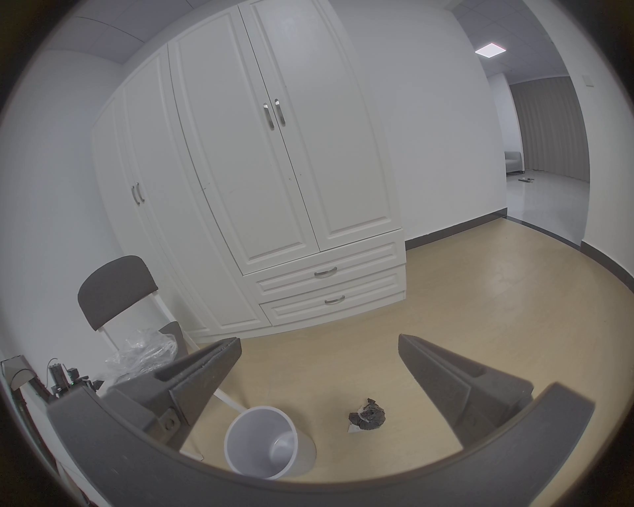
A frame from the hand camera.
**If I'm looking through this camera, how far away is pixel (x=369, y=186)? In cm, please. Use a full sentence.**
In camera coordinates, pixel (x=369, y=186) has a depth of 66 centimetres.

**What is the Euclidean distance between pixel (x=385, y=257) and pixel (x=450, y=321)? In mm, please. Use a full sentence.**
Pixel (x=385, y=257) and pixel (x=450, y=321) sit about 465 millimetres from each other.

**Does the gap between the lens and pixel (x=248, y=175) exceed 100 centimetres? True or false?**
False

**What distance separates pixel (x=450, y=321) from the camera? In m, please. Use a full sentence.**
In this image, the depth of pixel (x=450, y=321) is roughly 0.67 metres.

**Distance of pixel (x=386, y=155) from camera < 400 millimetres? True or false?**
False

